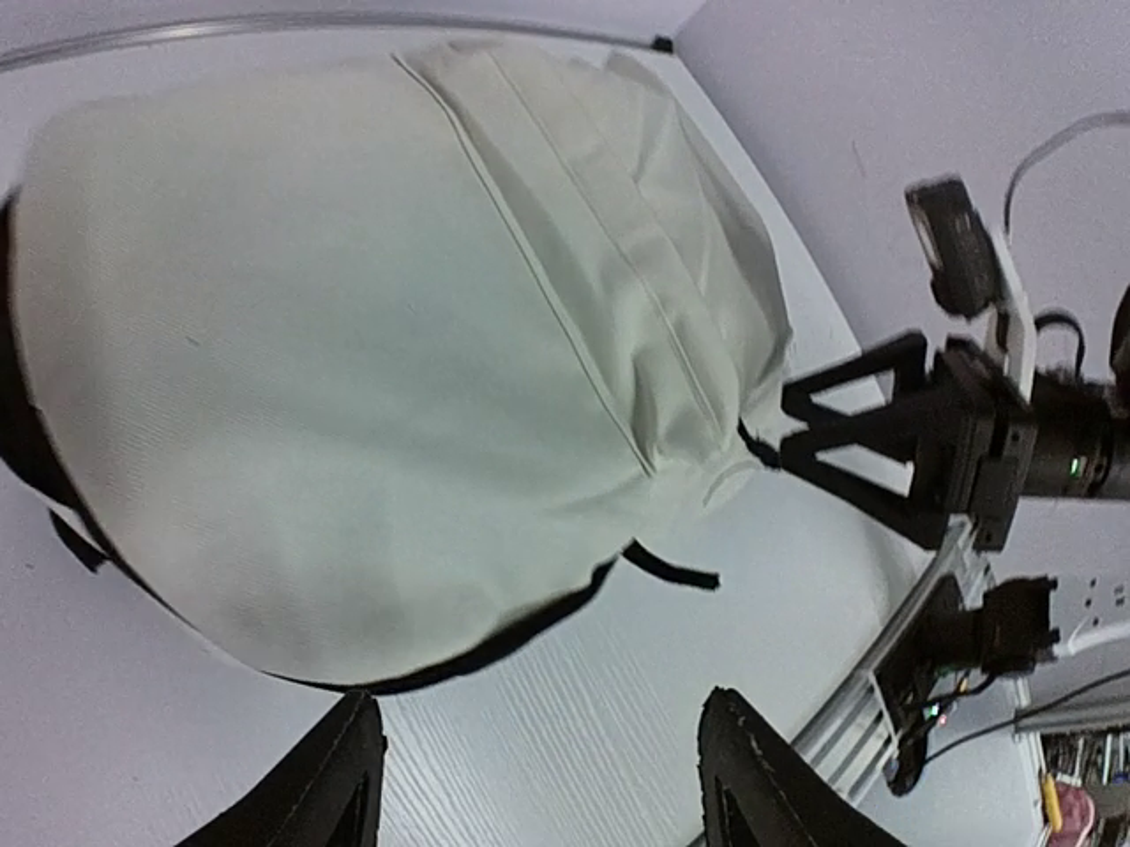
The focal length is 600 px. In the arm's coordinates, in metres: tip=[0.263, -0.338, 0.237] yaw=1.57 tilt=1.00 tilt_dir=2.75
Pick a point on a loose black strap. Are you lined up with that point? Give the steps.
Loose black strap: at (670, 570)
Where the gripper would land, going straight down: (322, 680)
Error right in the image ≈ 0.228 m
Error up in the image ≈ 0.082 m
Image right, in the arm's axes = (cos(yaw), sin(yaw)) = (cos(1.57), sin(1.57)) = (0.001, 1.000)
Image up, in the arm's axes = (-sin(yaw), cos(yaw)) = (-1.000, 0.001)
Move = error right × image right + error up × image up = 0.228 × (0.001, 1.000) + 0.082 × (-1.000, 0.001) = (-0.082, 0.228) m
Goal = tip + move = (0.263, -0.338) + (-0.082, 0.228) = (0.181, -0.110) m
Length of the move = √((-0.082)² + 0.228²) = 0.242 m
Lined up (within 0.02 m)? 0.242 ≥ 0.02, so no
